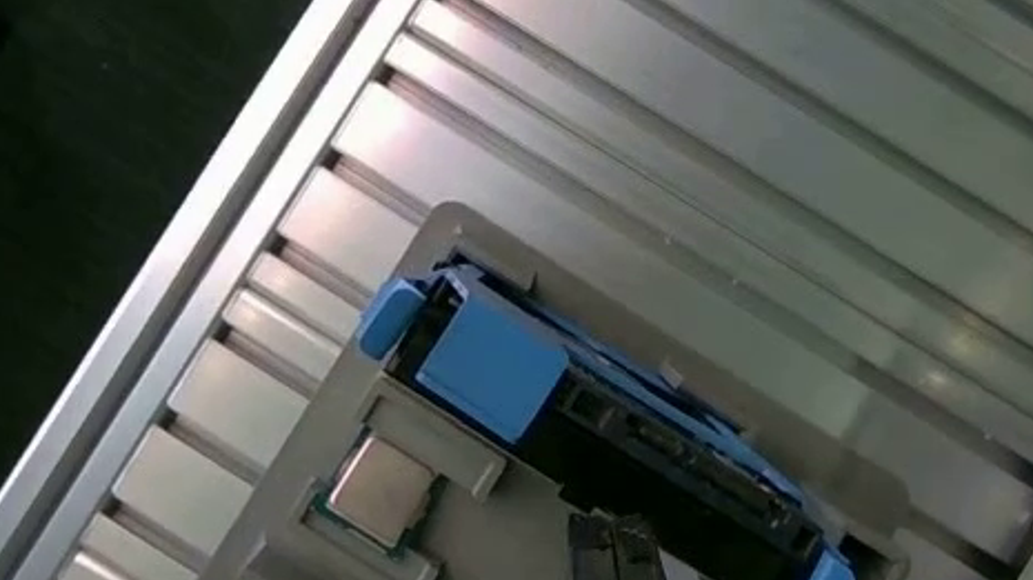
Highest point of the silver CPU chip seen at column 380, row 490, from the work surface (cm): 2
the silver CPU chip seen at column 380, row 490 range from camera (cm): 32
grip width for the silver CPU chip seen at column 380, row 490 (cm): 3
